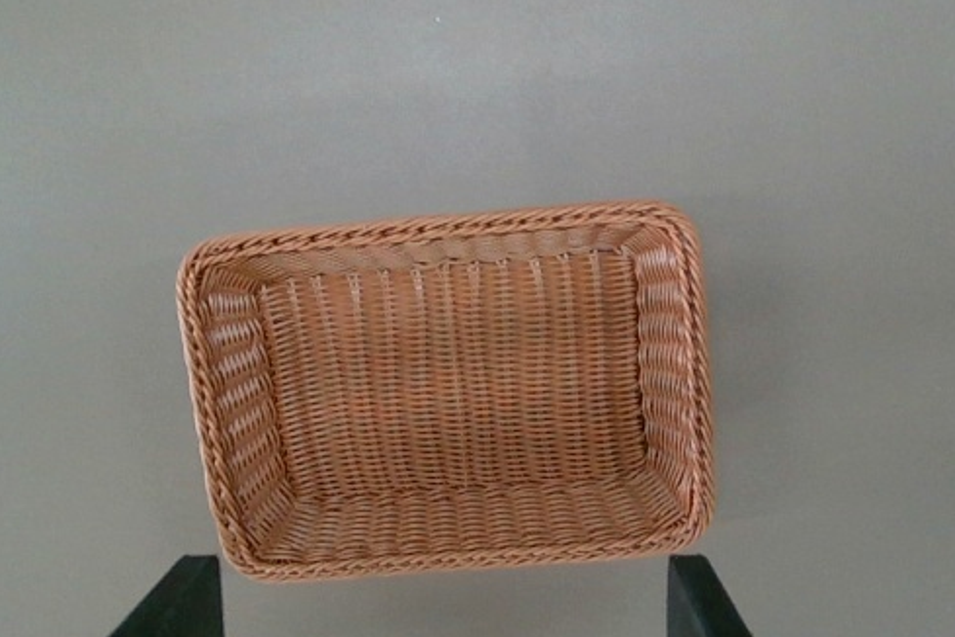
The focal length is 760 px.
Input: right shift needed to reach the brown basket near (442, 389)? Yes or no?
Output: no
Input: How far ahead of the fingertips is the brown basket, measured along the gripper's pointing direction? Reply in plain English.
Output: Measured along the approach axis, the fingertips are short of the brown basket by 397 millimetres.
